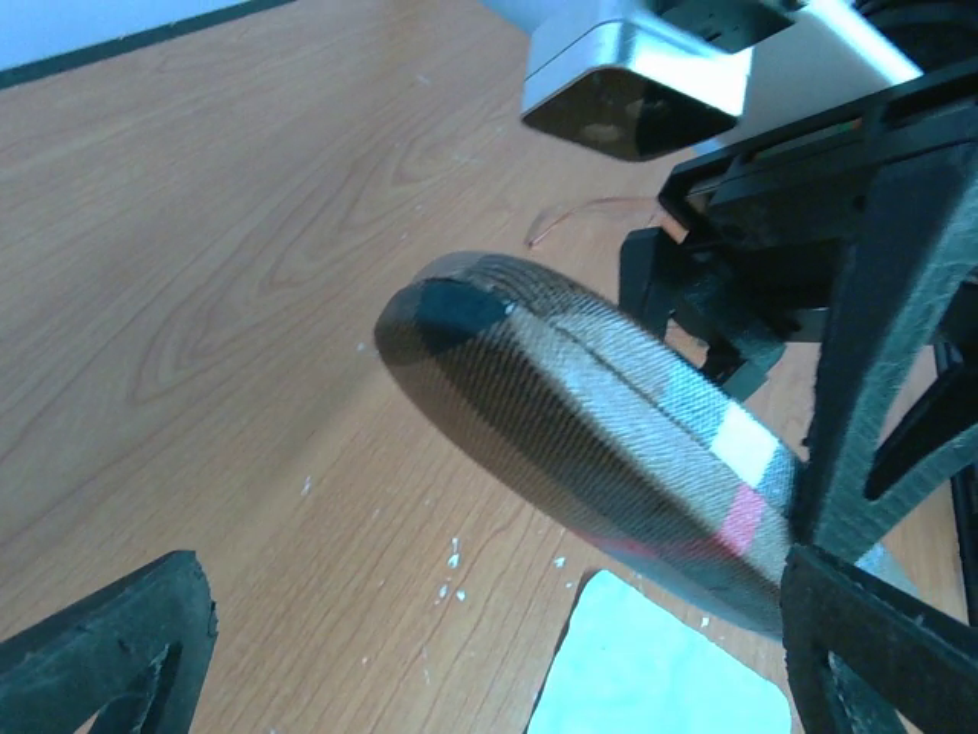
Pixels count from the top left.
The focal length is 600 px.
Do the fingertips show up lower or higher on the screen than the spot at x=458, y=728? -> The fingertips are higher in the photo.
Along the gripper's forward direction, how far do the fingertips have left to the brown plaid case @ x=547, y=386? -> 0.6 inches forward.
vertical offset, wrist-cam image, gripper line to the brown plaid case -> Estimate: 1.1 inches up.
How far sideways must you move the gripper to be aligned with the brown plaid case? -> 0.3 inches right or so.
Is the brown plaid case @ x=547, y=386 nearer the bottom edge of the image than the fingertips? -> No.
